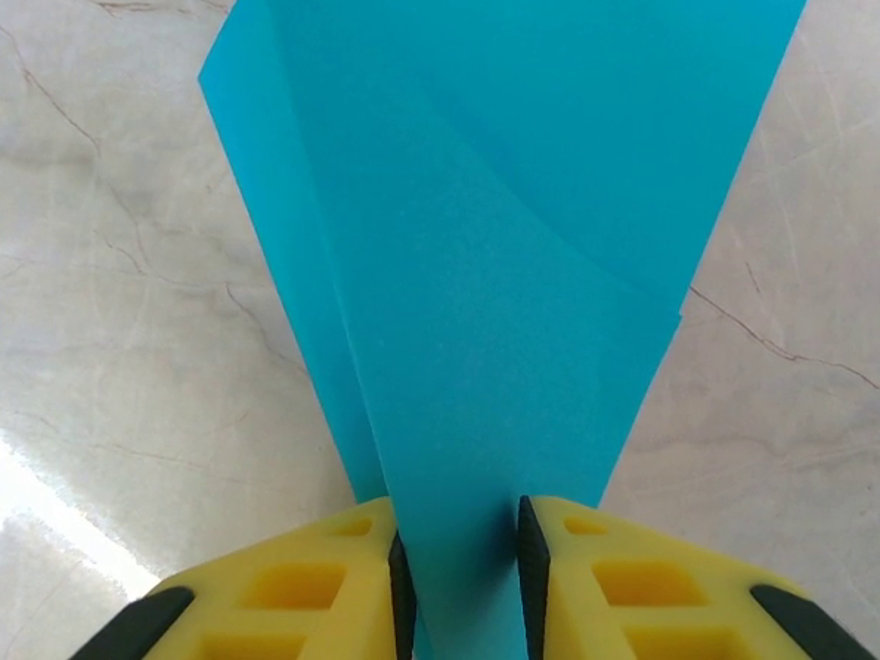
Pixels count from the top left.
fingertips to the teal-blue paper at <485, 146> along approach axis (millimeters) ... 31
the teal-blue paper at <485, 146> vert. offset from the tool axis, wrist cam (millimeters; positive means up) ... +54
